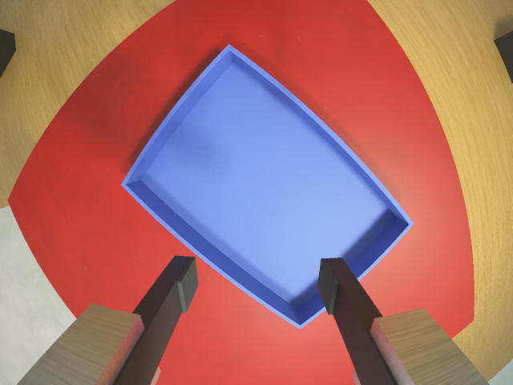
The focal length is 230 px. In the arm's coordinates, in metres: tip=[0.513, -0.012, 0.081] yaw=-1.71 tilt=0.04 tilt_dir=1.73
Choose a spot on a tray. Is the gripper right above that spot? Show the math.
Tray: pixel (263, 188)
Going straight down, the gripper lands at: (263, 204)
Error right in the image: about 0.000 m
Error up in the image: about 0.017 m
Image right, in the arm's axes = (cos(yaw), sin(yaw)) = (cos(-1.71), sin(-1.71)) = (-0.139, -0.990)
Image up, in the arm's axes = (-sin(yaw), cos(yaw)) = (0.990, -0.139)
Move = error right * image right + error up * image up = 0.000 * (-0.139, -0.990) + 0.017 * (0.990, -0.139) = (0.017, -0.002) m
Target = tip + move = (0.513, -0.012) + (0.017, -0.002) = (0.530, -0.014) m
Distance to move = sqrt(0.017^2 + (-0.002)^2) = 0.017 m
Lined up (within 0.02 m)? 0.017 < 0.02, so yes
